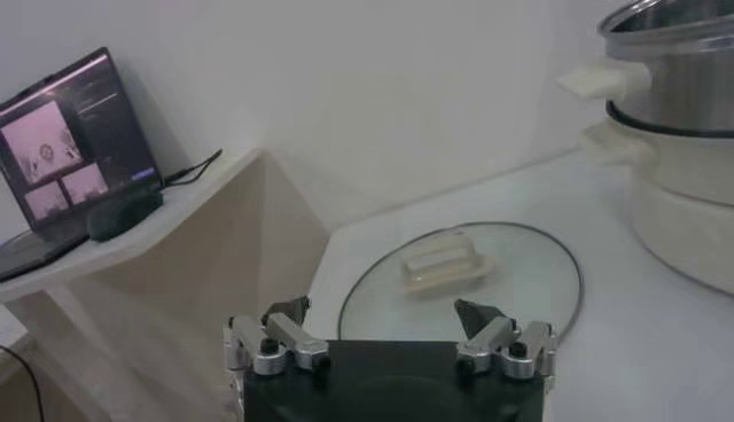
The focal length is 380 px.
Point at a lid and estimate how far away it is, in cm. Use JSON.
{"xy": [408, 295], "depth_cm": 46.9}
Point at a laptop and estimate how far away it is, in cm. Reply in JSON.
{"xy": [75, 151], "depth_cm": 69.9}
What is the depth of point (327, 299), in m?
0.535
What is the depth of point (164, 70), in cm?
65.9
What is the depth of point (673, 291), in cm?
33.0
